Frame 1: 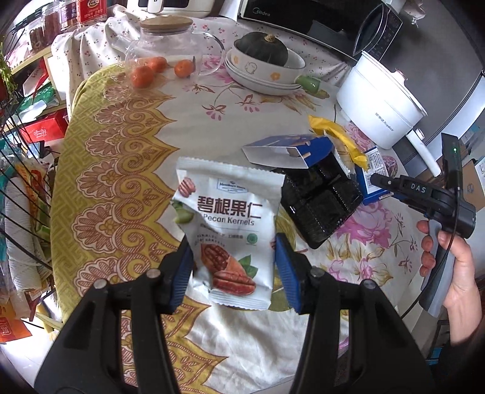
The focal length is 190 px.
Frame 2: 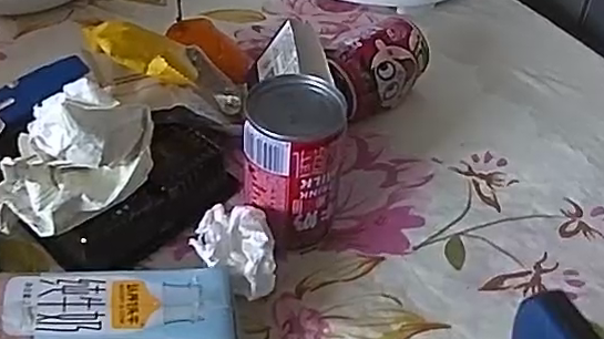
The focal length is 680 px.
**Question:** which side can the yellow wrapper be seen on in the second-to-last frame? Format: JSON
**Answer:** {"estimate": "right"}

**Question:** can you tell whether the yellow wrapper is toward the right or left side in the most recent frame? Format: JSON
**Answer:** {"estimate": "left"}

